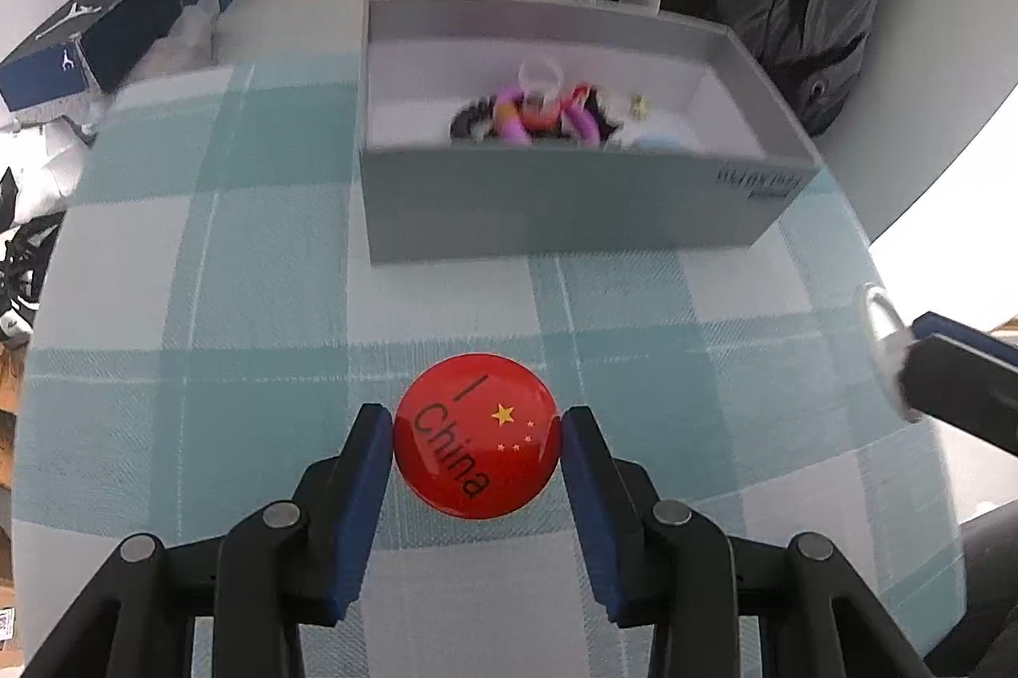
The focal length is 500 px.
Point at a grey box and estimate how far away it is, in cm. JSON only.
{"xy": [435, 196], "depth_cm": 15.7}
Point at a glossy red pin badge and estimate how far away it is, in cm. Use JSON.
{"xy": [476, 425], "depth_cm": 11.8}
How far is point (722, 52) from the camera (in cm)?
21.2
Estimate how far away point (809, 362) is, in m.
0.193
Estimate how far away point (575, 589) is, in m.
0.143
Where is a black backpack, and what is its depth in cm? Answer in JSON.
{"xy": [797, 1], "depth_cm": 31.8}
